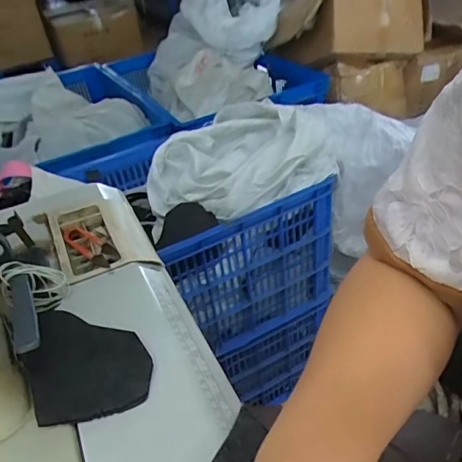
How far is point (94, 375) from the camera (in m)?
0.382
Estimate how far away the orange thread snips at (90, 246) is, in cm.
52.9
